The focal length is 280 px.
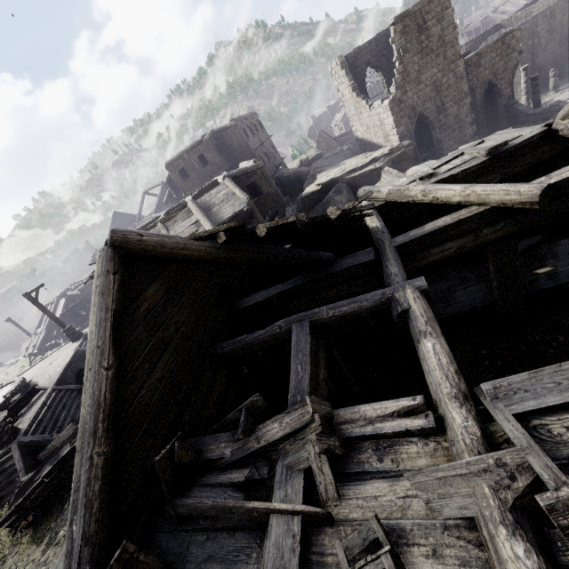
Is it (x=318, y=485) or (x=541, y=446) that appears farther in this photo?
(x=318, y=485)

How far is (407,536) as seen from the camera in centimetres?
259

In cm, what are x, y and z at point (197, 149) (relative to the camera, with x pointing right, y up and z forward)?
(-738, 1147, 2422)

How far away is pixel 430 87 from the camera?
770 inches

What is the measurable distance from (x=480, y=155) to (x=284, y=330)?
22.5ft

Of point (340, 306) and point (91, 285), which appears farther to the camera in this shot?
point (91, 285)

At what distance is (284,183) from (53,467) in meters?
26.8

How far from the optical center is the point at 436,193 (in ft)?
21.2

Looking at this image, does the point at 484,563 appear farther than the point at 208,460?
No

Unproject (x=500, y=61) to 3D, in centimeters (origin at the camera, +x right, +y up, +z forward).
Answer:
(1608, 1661, 2122)

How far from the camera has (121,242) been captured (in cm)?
506

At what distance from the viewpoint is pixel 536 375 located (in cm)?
291

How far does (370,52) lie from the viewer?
22.8 m

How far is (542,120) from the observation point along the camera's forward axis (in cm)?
2133

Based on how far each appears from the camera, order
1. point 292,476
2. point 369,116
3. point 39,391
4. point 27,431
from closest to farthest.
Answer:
1. point 292,476
2. point 27,431
3. point 39,391
4. point 369,116

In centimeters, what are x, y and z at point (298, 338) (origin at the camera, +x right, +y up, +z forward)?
(26, -101, 534)

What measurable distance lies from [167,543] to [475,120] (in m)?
29.8

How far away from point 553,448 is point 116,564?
4.31m

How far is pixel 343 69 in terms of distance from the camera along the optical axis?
21.3 metres

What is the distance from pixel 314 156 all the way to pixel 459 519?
3840 cm

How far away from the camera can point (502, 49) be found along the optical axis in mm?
20938

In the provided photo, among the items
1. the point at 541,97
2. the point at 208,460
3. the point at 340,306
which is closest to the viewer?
the point at 208,460

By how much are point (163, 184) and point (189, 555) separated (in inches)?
1669
